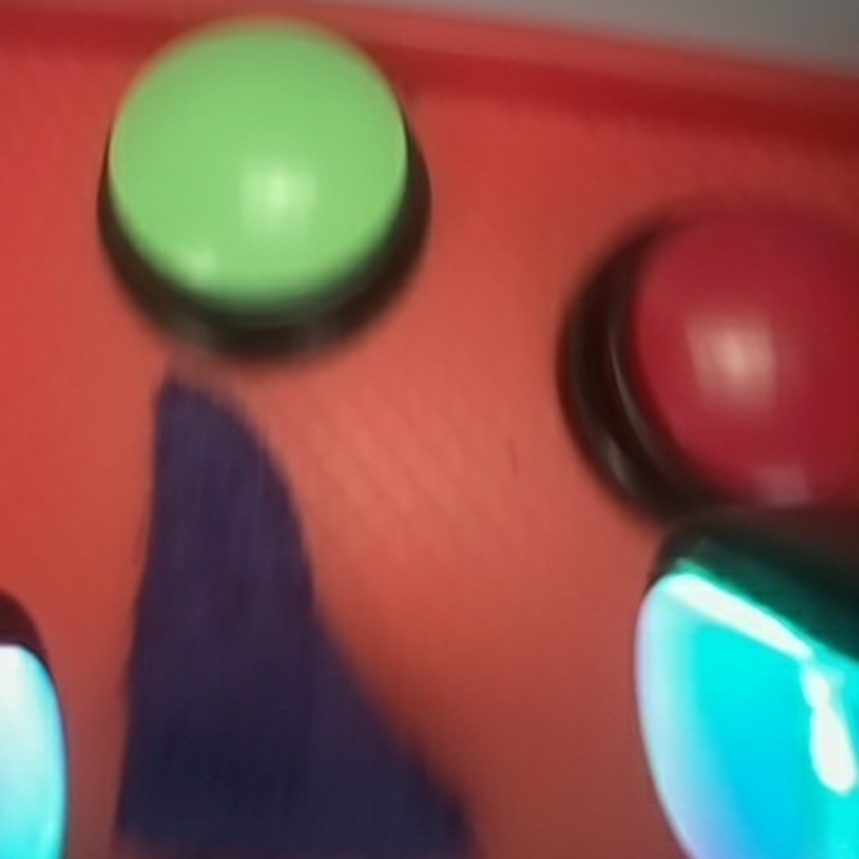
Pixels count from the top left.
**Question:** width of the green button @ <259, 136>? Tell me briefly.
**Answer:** Maybe 6.9 centimetres.

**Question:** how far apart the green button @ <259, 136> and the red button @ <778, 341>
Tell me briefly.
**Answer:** Best guess: 12.3 centimetres.

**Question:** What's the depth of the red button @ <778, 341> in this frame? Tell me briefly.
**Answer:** The red button @ <778, 341> sits about 16.8 centimetres away.

